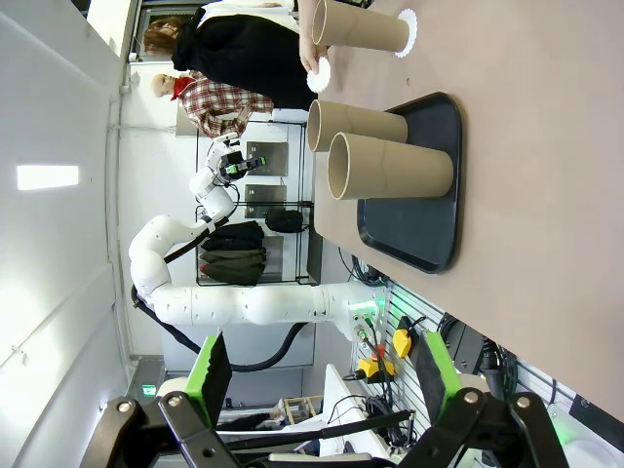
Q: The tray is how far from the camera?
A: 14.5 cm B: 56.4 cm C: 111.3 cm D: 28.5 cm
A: B
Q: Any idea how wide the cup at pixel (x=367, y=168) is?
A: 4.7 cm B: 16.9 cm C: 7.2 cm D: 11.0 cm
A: C
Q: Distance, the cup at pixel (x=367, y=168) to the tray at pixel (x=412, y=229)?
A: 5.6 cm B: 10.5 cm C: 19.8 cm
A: C
